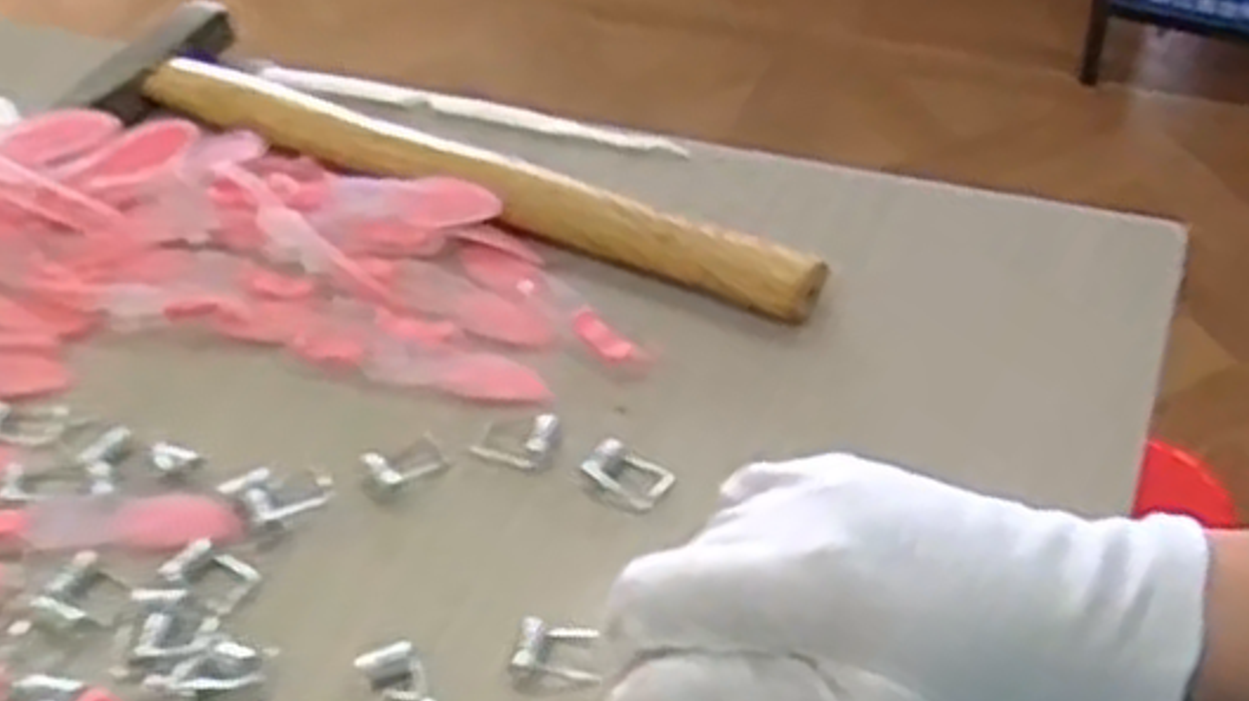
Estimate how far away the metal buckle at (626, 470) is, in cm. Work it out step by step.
Edge pixels: (585, 455), (662, 500)
Real size ≈ 2.5 cm
Size in the image = √((662 − 585)² + (500 − 455)²) = 89 px
Focal length ≈ 1550 px
Distance = focal length × real size / size in the image = 1550 × 2.5 / 89 = 43.5 cm
